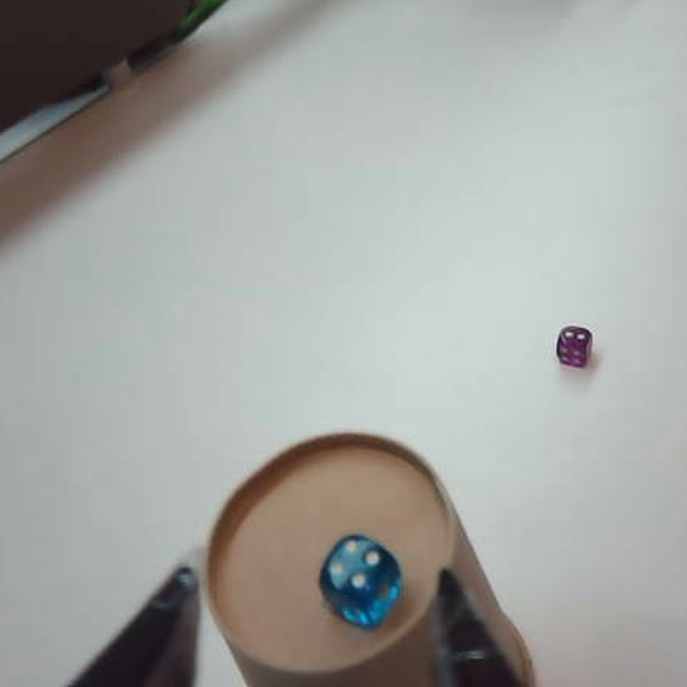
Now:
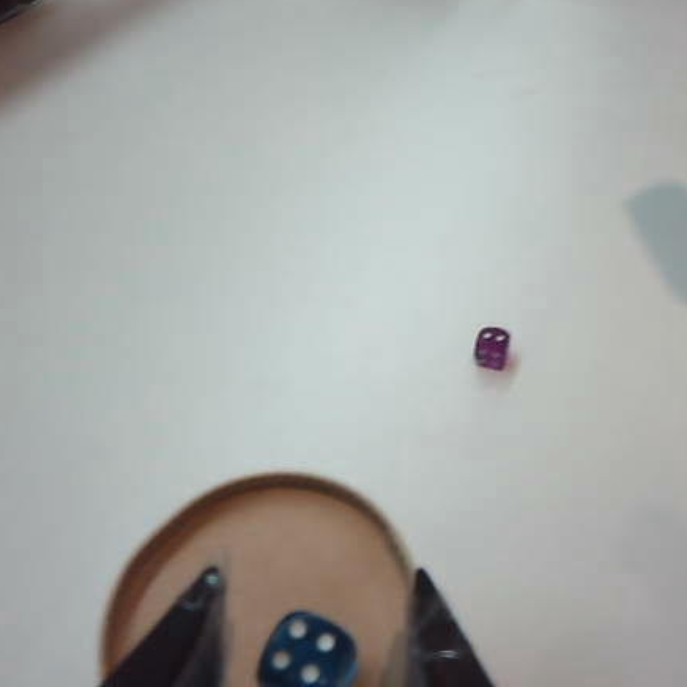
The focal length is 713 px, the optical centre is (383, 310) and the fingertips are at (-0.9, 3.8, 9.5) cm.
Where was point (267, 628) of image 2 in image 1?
[329, 548]
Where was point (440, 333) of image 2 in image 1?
[526, 333]
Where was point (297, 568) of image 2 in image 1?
[357, 504]
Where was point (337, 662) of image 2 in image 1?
[381, 574]
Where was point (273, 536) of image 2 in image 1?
[343, 484]
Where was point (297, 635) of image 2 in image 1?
[350, 551]
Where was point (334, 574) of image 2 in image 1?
[389, 515]
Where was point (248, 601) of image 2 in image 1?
[318, 533]
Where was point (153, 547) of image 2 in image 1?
[248, 488]
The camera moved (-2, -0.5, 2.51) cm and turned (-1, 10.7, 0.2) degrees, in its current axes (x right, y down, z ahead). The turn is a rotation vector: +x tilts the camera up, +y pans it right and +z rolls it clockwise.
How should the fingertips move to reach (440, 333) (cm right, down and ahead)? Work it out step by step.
Match in image 1: (526, 333)
Lens distortion: small
Without the rotation = (526, 333) rotated by (1, -10.7, -0.2) degrees = (391, 320)
Disparity in x = 391 - 440 = -49 px
Pixels from centre = 391 - 383 = 8 px
Depth = (focal length * move right - pixels from centre * move ahead) / disparity = (713 * (-2) - 8 * 2.51) / (-49) = (-1426 - 20.08) / (-49) = -1446.08 / (-49) = 29.5 cm
Right of the camera = (x - centre x) * depth / focal length = (440 - 383) * 29.5 / 713 = 2.4 cm
Down from the camera = (y - centre y) * depth / focal length = (333 - 310) * 29.5 / 713 = 1.0 cm
From the fingertips = (right, down, depth) - fingertips = (2.4, 1.0, 29.5) - (-0.9, 3.8, 9.5) = (3.3, -2.8, 20.0) cm
Between the fingers? no
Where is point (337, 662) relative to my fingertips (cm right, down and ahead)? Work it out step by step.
Match in image 1: (381, 574)
Lens distortion: small
Without the rotation = (381, 574) rotated by (1, -10.7, -0.2) degrees = (248, 565)
Disparity in y = 565 - 662 = -97 px
Pixels from centre = 565 - 310 = 255 px
Depth = (focal length * move down - pixels from centre * move ahead) / disparity = (713 * (-0.5) - 255 * 2.51) / (-97) = (-356.5 - 640.05) / (-97) = -996.55 / (-97) = 10.3 cm
Right of the camera = (x - centre x) * depth / focal length = (337 - 383) * 10.3 / 713 = -0.7 cm
Down from the camera = (y - centre y) * depth / focal length = (662 - 310) * 10.3 / 713 = 5.1 cm
From the fingertips = (right, down, depth) - fingertips = (-0.7, 5.1, 10.3) - (-0.9, 3.8, 9.5) = (0.2, 1.3, 0.8) cm
Between the fingers? maybe
